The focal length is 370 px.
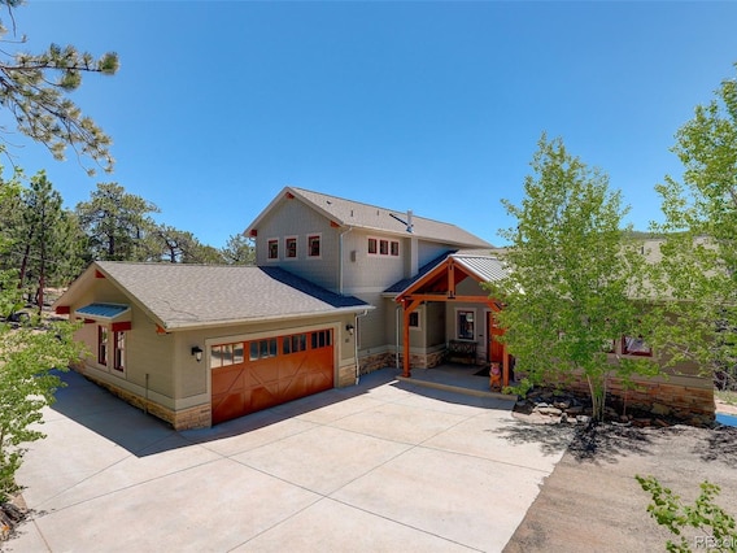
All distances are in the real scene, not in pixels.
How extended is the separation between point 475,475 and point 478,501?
0.99m

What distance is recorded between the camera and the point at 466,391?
1359 cm

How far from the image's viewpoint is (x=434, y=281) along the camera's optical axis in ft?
53.4

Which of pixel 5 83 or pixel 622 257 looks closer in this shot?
pixel 5 83

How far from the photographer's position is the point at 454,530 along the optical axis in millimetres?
5743

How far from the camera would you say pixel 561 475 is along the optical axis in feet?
24.4

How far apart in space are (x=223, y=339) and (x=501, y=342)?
8.26 metres

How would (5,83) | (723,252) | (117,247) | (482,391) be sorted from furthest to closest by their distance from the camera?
(117,247)
(482,391)
(723,252)
(5,83)

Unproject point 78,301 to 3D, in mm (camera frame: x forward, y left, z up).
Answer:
(14380, 11275, -981)

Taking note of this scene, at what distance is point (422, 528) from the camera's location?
5.78m

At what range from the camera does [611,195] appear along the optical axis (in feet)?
34.9

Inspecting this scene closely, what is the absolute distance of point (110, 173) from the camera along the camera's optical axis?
7.77 metres

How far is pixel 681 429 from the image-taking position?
32.9 feet

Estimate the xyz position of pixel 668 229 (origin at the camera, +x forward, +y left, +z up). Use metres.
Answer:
(9.99, -7.91, 1.25)

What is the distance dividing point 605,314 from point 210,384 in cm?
1090

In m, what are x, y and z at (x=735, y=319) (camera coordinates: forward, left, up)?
(8.48, -8.17, -0.97)

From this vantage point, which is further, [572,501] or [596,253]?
[596,253]

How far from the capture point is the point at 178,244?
4016 centimetres

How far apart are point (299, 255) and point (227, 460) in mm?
10412

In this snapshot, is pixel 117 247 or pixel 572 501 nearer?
pixel 572 501

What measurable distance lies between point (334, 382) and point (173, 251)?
3378 centimetres

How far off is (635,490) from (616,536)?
1766mm

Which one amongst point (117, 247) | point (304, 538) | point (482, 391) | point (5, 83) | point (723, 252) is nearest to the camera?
point (304, 538)
